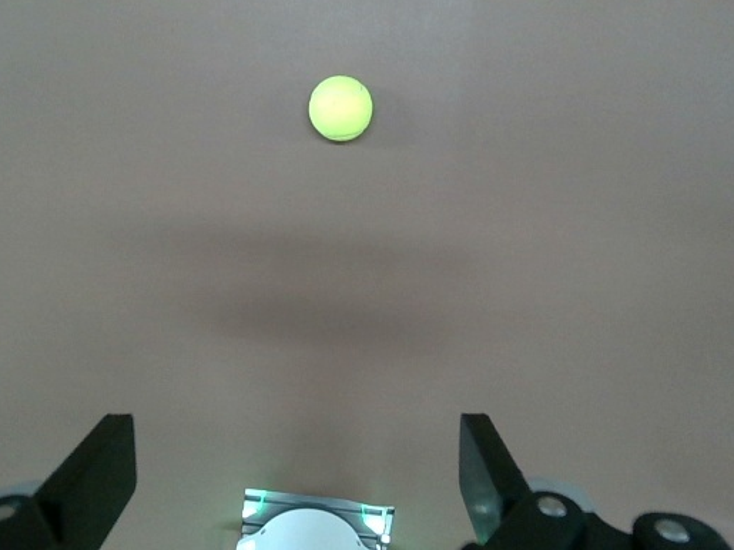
Q1. Along the approach vector, what's the offset from the TCP to the yellow-green tennis ball located at (339, 100) in millimeters?
A1. About 405 mm, forward only.

Q2. Camera view: the yellow-green tennis ball located at (339, 100) left or right of the gripper?
A2. Hmm, right.

Q3. I want to point straight at the yellow-green tennis ball located at (339, 100). In my camera view, up or down?
A3. Up, toward the yellow-green tennis ball located at (339, 100).

